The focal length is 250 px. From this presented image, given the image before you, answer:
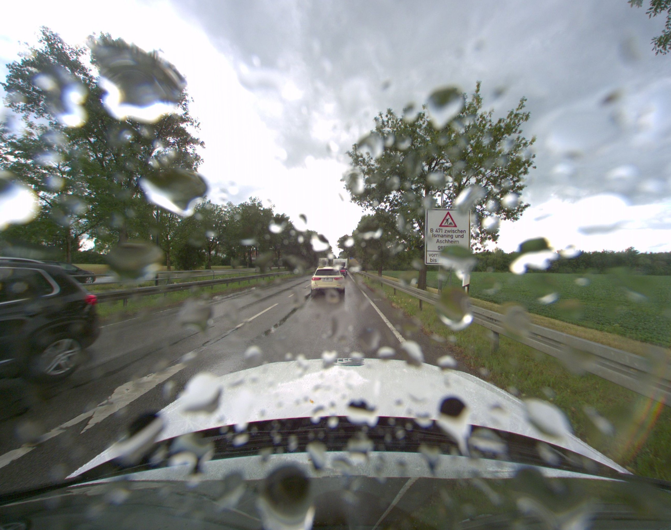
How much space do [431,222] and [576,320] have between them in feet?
29.3

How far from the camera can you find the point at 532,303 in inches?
682

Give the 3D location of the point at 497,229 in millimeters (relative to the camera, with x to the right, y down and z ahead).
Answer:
(10201, -2158, 16325)

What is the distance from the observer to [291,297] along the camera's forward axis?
1200 centimetres

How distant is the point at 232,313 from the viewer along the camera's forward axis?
8092 mm

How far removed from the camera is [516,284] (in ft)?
114

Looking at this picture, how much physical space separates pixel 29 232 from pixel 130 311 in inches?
910

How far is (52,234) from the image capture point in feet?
62.0

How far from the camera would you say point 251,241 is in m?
40.9

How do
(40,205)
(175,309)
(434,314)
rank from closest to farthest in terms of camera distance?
1. (434,314)
2. (175,309)
3. (40,205)

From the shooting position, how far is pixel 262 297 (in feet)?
39.0

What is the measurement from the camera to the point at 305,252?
58.2m

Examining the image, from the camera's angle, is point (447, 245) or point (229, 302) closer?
point (229, 302)

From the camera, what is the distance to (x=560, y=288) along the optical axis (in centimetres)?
2863

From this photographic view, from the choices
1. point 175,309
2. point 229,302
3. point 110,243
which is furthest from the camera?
point 110,243

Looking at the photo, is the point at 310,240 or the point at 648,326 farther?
the point at 310,240

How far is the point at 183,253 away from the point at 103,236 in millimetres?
16865

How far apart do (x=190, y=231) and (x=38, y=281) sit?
125 feet

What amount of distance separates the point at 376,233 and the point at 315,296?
22173 millimetres

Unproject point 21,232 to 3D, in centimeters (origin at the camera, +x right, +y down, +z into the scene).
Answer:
(-2298, -222, 1811)

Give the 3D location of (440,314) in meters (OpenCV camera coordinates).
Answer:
(2.93, 1.45, 7.32)

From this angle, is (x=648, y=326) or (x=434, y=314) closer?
(x=434, y=314)

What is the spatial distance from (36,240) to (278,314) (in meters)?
27.7
